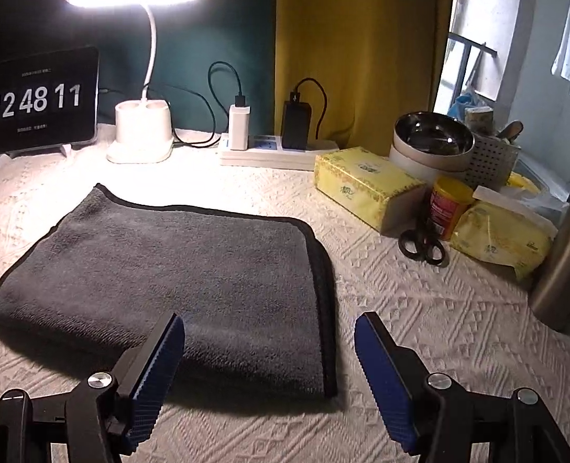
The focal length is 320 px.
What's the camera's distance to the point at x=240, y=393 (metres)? 0.202 metres
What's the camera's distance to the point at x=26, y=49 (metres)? 0.396 metres
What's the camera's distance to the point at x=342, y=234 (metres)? 0.364 metres
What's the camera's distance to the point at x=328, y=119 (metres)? 0.510 metres
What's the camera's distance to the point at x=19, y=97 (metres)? 0.386 metres
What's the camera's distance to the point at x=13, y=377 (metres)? 0.162 metres
